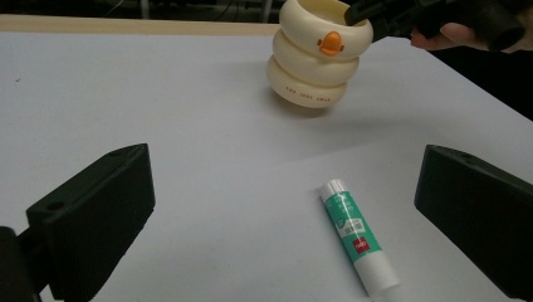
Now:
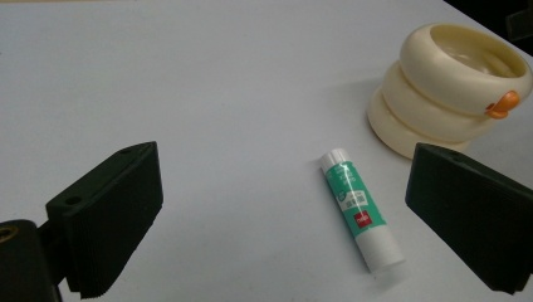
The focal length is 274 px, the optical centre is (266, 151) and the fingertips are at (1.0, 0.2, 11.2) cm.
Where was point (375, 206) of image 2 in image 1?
[371, 234]
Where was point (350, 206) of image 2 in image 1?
[348, 233]
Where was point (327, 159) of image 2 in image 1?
[327, 188]
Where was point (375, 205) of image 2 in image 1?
[371, 232]
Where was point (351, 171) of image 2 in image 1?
[348, 200]
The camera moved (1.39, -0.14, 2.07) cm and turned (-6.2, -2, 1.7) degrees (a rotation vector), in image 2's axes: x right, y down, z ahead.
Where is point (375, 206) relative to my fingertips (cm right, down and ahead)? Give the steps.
In image 1: (371, 234)
Lens distortion: small
Without the rotation = (371, 234) rotated by (6.2, 2, -1.7) degrees = (381, 200)
Shift in x = 381 − 375 = 6 px, too small to triangulate
Estimated depth ≈ 20.3 cm
Right of the camera = (x − centre x) × depth / focal length = (375 − 266) × 20.3 / 274 = 8.1 cm
Down from the camera = (y − centre y) × depth / focal length = (206 − 151) × 20.3 / 274 = 4.1 cm
From the fingertips = (right, down, depth) − fingertips = (8.1, 4.1, 20.3) − (1.0, 0.2, 11.2) = (7.1, 3.9, 9.1) cm
Would the fingertips close on that exact spot? no
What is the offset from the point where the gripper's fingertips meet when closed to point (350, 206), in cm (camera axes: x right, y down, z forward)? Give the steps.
In image 1: (348, 233)
Lens distortion: small
Without the rotation = (348, 233) rotated by (6.2, 2, -1.7) degrees = (358, 200)
Shift in x = 358 − 350 = 8 px, too small to triangulate
Estimated depth ≈ 20.7 cm
Right of the camera = (x − centre x) × depth / focal length = (350 − 266) × 20.7 / 274 = 6.3 cm
Down from the camera = (y − centre y) × depth / focal length = (206 − 151) × 20.7 / 274 = 4.2 cm
From the fingertips = (right, down, depth) − fingertips = (6.3, 4.2, 20.7) − (1.0, 0.2, 11.2) = (5.3, 4.0, 9.5) cm
Would the fingertips close on that exact spot? no
